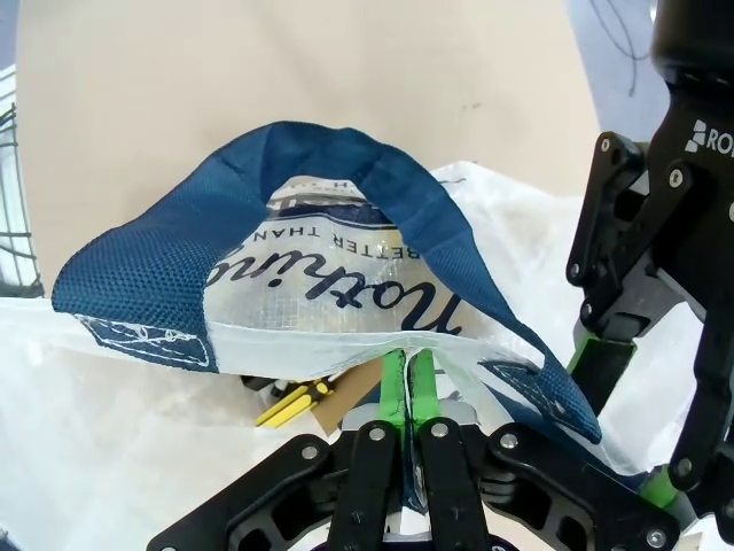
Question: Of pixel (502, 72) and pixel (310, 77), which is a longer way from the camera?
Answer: pixel (502, 72)

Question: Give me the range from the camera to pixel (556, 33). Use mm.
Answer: about 442mm

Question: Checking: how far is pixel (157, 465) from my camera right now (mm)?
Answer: about 320mm

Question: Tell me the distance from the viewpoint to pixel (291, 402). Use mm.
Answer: about 350mm

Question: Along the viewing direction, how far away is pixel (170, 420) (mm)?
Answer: about 324mm

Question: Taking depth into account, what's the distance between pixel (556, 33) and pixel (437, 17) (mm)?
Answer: about 181mm

